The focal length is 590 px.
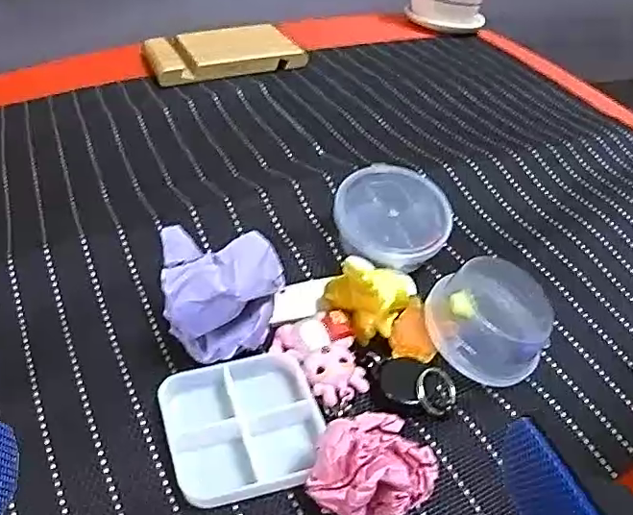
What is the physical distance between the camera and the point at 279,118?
0.418 metres

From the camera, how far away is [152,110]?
0.419 m

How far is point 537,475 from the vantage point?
99 millimetres

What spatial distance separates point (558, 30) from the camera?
3.066ft

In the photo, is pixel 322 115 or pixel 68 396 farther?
pixel 322 115

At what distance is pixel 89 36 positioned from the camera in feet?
2.068

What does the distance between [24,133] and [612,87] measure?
1157 mm

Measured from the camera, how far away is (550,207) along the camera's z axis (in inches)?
14.19

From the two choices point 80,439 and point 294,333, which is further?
point 294,333

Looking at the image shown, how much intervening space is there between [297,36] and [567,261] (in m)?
0.358

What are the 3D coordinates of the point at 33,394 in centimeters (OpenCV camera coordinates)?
(-11.9, 5.9, 22.6)

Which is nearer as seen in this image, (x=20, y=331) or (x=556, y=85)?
(x=20, y=331)

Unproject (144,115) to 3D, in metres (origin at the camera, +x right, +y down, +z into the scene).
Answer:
(-0.125, -0.105, 0.412)

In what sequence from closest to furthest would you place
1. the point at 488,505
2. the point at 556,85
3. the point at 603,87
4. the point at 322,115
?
the point at 488,505, the point at 322,115, the point at 556,85, the point at 603,87

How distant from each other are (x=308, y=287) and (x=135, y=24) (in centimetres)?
52.4

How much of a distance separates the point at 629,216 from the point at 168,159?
0.309 metres

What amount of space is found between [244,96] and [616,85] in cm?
100.4

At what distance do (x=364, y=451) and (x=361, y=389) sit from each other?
0.174ft

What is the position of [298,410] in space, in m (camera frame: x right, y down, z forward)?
(-0.006, 0.059, 0.222)

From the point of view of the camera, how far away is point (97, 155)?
14.51 inches

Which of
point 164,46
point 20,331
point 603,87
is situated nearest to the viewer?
point 20,331

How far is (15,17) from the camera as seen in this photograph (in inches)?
27.63

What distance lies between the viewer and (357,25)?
59.2 cm
